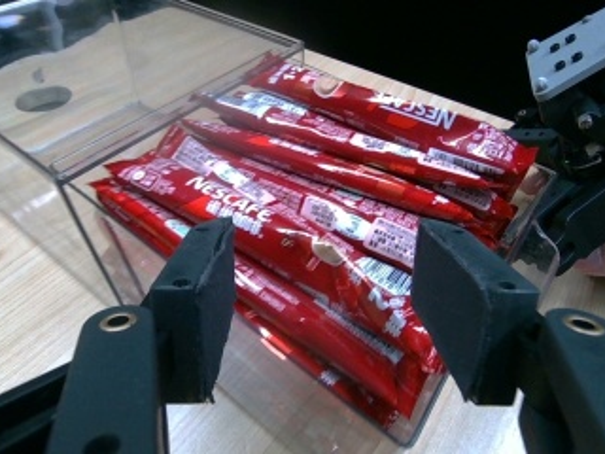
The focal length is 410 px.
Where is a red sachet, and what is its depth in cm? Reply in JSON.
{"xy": [460, 139], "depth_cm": 17.8}
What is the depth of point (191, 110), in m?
0.20
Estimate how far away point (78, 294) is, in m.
0.25
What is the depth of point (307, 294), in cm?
14.2
